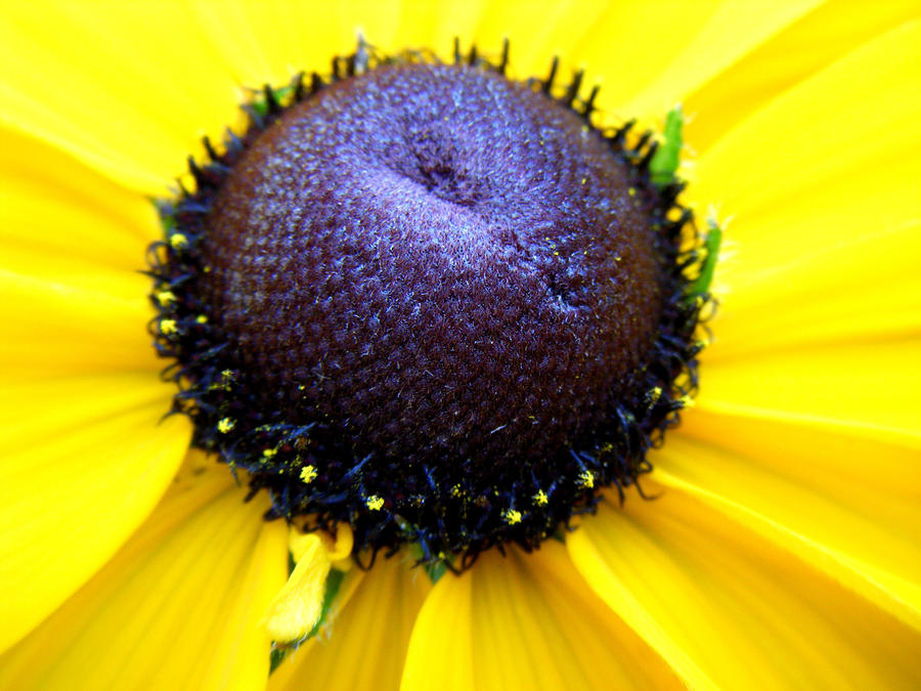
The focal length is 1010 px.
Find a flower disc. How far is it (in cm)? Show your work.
Pixel: (429, 305)
Endpoints: (159, 264), (695, 346)
Size in pixels = sqrt((695 - 159)**2 + (346 - 264)**2) = 542 px
Physical size ~ 1.8 cm
Distance from the camera = focal length * physical size / size in pixels = 1010 * 1.8 / 542 = 3.4 cm
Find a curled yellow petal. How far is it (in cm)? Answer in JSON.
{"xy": [301, 594], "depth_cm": 3.1}
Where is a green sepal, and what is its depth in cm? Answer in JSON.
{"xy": [320, 621], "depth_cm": 3.3}
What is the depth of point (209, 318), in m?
0.035
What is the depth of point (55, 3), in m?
0.039
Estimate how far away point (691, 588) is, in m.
0.035
